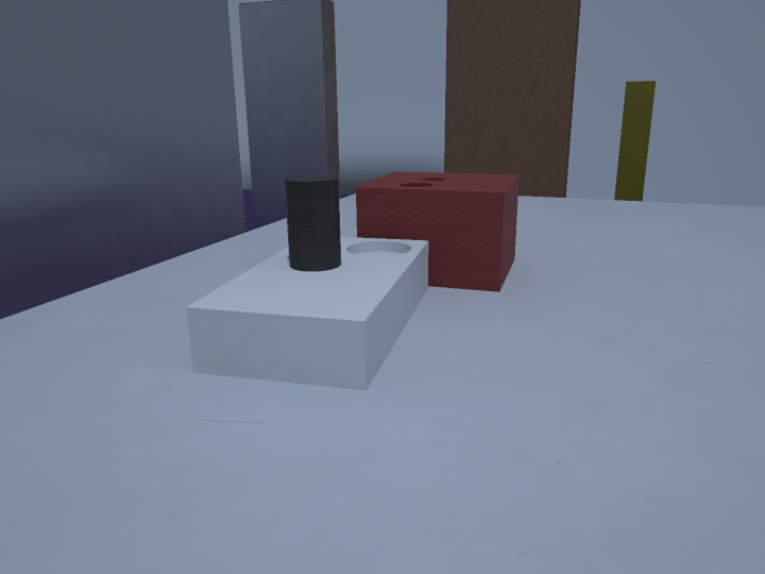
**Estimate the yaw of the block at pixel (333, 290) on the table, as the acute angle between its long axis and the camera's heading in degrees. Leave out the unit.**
14

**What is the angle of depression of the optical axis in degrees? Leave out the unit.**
17

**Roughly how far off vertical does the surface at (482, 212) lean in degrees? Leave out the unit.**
0

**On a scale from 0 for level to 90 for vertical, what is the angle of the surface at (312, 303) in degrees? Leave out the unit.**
0

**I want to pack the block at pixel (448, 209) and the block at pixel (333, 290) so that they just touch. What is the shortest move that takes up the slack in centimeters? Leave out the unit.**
0.5

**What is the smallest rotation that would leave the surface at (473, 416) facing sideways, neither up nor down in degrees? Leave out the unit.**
90

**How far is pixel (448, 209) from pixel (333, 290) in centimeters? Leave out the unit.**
15.3

